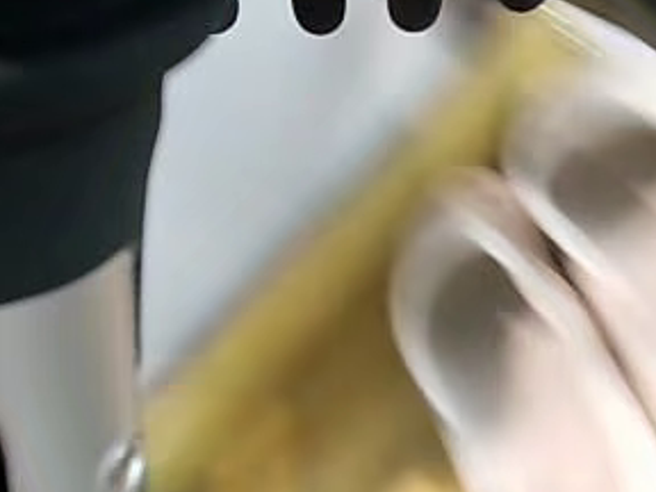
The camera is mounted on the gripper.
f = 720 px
At what distance from the camera does the spot at (304, 440) appear?
0.521 meters

Give me the range from the camera to the spot at (556, 374).
0.361 meters

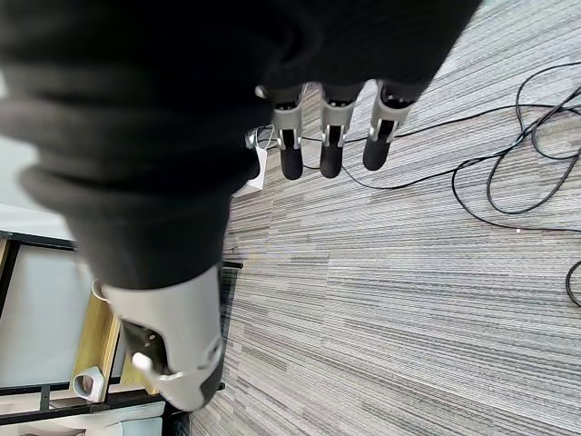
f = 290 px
At what distance from the camera does the spot at (265, 192) appear?
1.322 meters

Give me the range from the camera to the spot at (565, 365).
0.464 meters

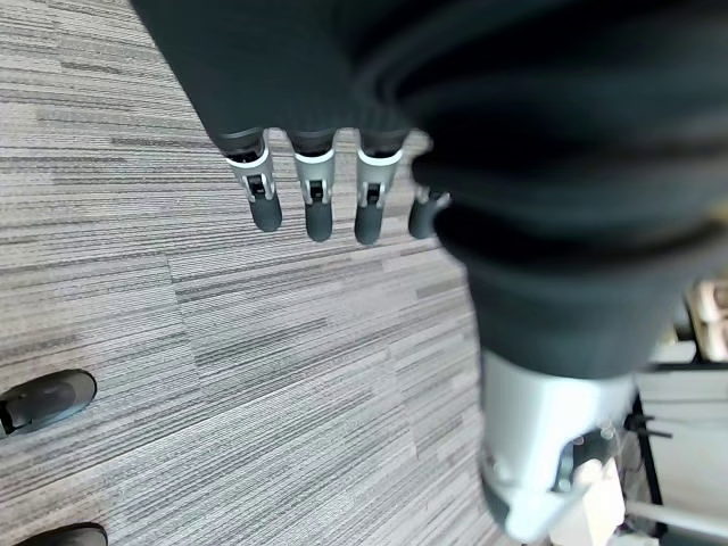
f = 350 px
At what distance from the camera does the spot at (373, 195) appear?
0.140 meters

Give me the range from the camera to the spot at (410, 363).
0.926 meters

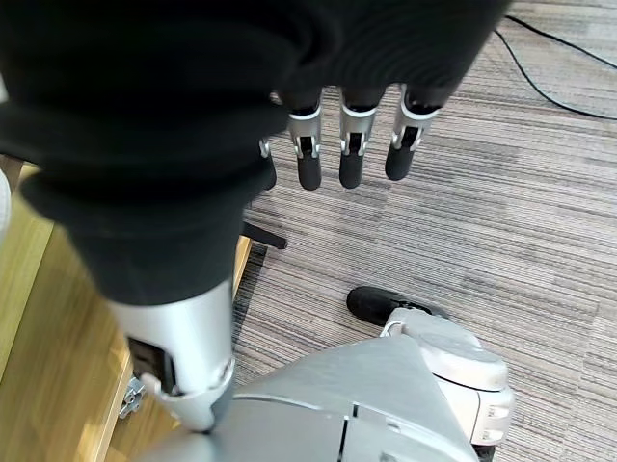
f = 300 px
At what distance from the camera does the spot at (505, 210) appear?
0.537 meters

Give me the range from the camera to the spot at (217, 55).
0.041 meters

